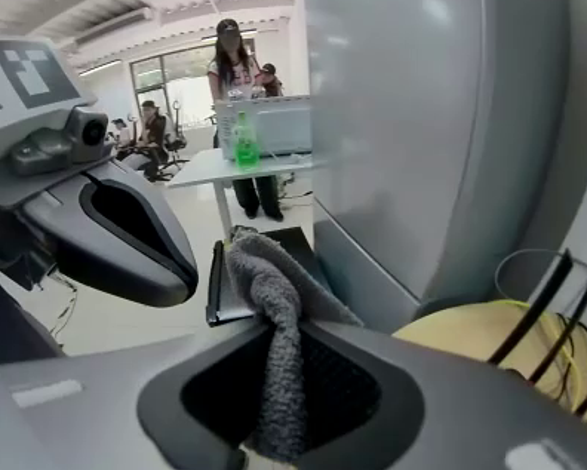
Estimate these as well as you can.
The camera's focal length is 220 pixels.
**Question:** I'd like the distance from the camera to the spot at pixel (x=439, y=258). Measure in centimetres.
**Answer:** 33.1 cm

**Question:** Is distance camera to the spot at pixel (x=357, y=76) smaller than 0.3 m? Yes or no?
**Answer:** no

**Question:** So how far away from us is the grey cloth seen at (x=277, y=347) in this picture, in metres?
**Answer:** 0.099 m

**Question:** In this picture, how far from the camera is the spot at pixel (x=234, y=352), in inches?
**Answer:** 3.2 in

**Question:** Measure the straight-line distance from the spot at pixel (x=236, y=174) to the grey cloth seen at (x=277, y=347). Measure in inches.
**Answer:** 32.3 in

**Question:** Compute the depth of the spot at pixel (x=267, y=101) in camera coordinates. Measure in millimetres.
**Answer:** 836 mm

